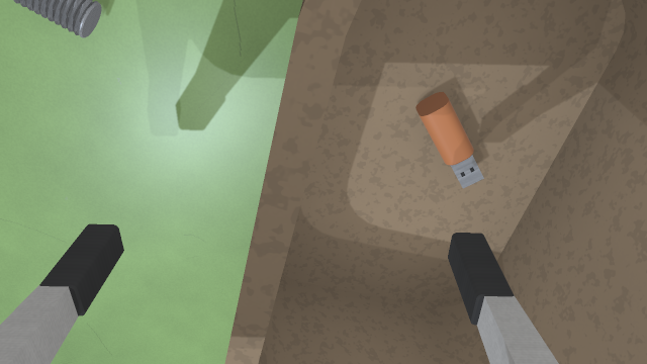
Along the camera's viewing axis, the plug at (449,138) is 14.9 cm out.
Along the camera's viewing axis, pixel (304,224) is 18.3 cm out.
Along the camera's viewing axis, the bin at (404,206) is 17.8 cm out.
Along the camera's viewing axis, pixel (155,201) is 18.1 cm out.
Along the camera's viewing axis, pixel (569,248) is 14.9 cm out.
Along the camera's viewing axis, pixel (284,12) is 14.5 cm out.
